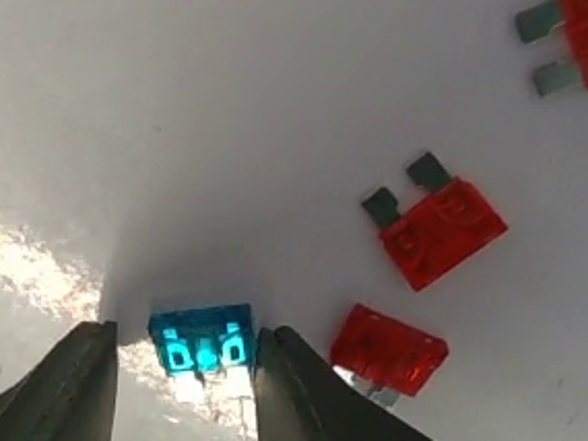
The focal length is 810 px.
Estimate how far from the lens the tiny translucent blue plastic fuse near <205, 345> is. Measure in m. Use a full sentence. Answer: The tiny translucent blue plastic fuse near <205, 345> sits 0.148 m from the camera.
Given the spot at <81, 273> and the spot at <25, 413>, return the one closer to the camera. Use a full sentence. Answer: When the spot at <81, 273> and the spot at <25, 413> are compared by distance to the camera, the closer is the spot at <25, 413>.
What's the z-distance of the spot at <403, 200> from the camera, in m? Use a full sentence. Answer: Seen from the camera, the spot at <403, 200> lies at a depth of 0.143 m.
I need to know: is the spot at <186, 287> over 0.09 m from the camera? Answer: Yes
